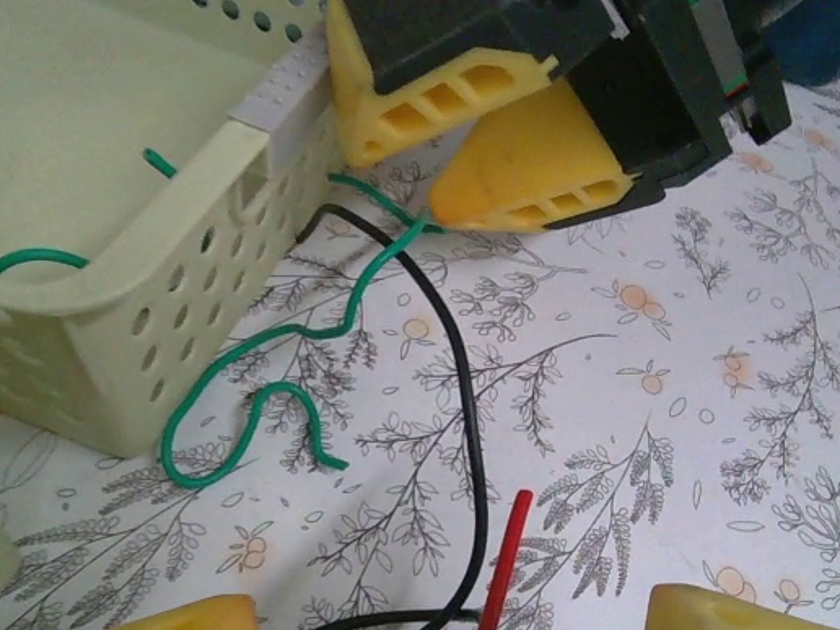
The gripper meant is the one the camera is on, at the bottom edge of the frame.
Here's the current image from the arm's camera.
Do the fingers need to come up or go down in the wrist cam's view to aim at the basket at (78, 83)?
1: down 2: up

2

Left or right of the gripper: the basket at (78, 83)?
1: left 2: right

1

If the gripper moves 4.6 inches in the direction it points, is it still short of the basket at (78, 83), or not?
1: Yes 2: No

1

